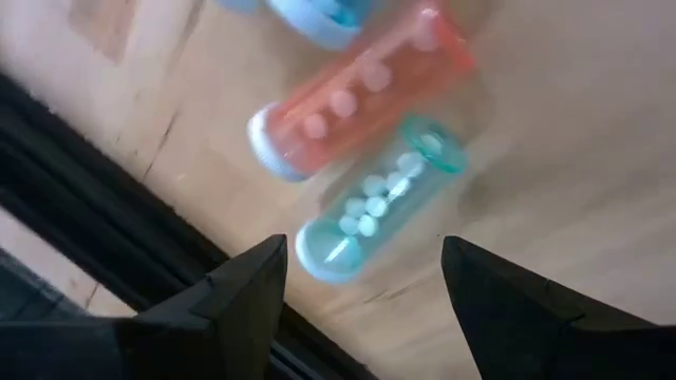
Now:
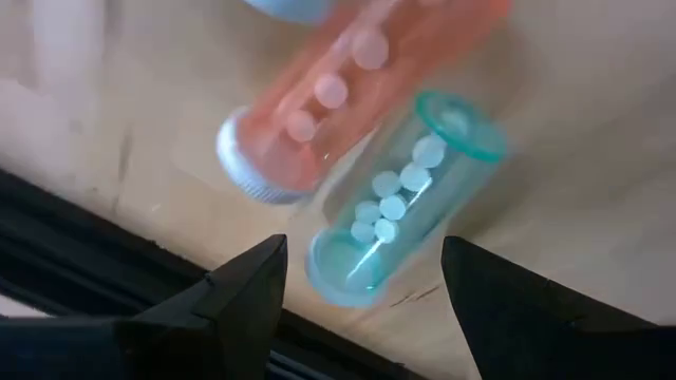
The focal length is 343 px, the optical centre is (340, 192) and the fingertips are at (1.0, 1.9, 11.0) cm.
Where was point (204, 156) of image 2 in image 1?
[232, 138]
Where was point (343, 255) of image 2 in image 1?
[330, 243]
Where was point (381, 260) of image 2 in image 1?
[361, 251]
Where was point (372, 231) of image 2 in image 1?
[356, 225]
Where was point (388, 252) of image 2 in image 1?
[367, 244]
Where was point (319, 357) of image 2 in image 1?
[292, 342]
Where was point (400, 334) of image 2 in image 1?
[368, 333]
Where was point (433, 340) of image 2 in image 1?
[397, 344]
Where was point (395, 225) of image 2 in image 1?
[376, 221]
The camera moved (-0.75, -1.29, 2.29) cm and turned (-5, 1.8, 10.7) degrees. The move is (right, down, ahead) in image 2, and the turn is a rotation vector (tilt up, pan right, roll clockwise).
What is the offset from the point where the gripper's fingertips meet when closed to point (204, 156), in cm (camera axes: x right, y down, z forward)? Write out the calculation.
In image 1: (232, 138)
Lens distortion: small
Corrected for the turn = (232, 138) rotated by (5, -1.8, -10.7) degrees = (207, 129)
Shift in y = 129 - 156 = -27 px
Pixels from centre = 129 - 192 = -63 px
Depth = (focal length × move down - pixels from centre × move ahead) / shift = (343 × (-1.29) - (-63) × 2.29) / (-27) = (-442.47 - (-144.27)) / (-27) = -298.2 / (-27) = 11.0 cm
Right of the camera = (x - centre x) × depth / focal length = (204 - 340) × 11.0 / 343 = -4.4 cm
Down from the camera = (y - centre y) × depth / focal length = (156 - 192) × 11.0 / 343 = -1.2 cm
Offset = (right, down, depth) - fingertips = (-4.4, -1.2, 11.0) - (1.0, 1.9, 11.0) = (-5.4, -3.1, 0.0) cm
Between the fingers? no
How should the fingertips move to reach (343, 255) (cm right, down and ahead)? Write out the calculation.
In image 1: (330, 243)
Lens distortion: small
Corrected for the turn = (330, 243) rotated by (5, -1.8, -10.7) degrees = (326, 215)
Shift in y = 215 - 255 = -40 px
Pixels from centre = 215 - 192 = 23 px
Depth = (focal length × move down - pixels from centre × move ahead) / shift = (343 × (-1.29) - 23 × 2.29) / (-40) = (-442.47 - 52.67) / (-40) = -495.14 / (-40) = 12.4 cm
Right of the camera = (x - centre x) × depth / focal length = (343 - 340) × 12.4 / 343 = 0.1 cm
Down from the camera = (y - centre y) × depth / focal length = (255 - 192) × 12.4 / 343 = 2.3 cm
Offset = (right, down, depth) - fingertips = (0.1, 2.3, 12.4) - (1.0, 1.9, 11.0) = (-0.9, 0.4, 1.4) cm
Between the fingers? maybe
